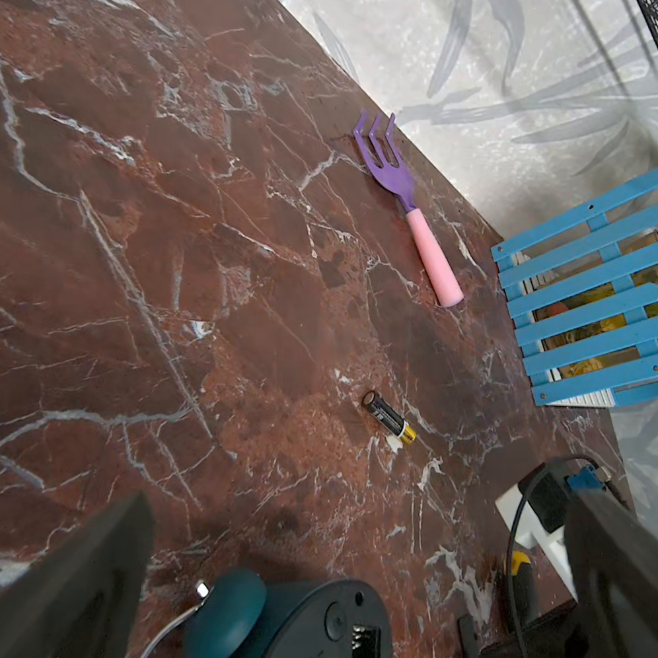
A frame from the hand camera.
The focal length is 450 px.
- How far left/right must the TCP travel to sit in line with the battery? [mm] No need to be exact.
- 14 mm right
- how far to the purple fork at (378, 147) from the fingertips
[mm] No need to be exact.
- Approx. 434 mm
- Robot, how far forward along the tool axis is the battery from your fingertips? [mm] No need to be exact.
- Approx. 183 mm
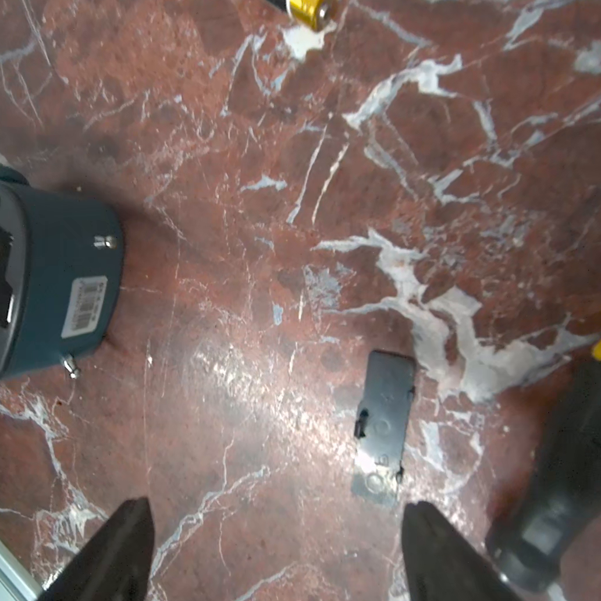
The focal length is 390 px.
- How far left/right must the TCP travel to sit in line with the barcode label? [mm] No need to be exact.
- 93 mm left
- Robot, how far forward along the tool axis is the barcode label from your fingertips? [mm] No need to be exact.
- Approx. 108 mm
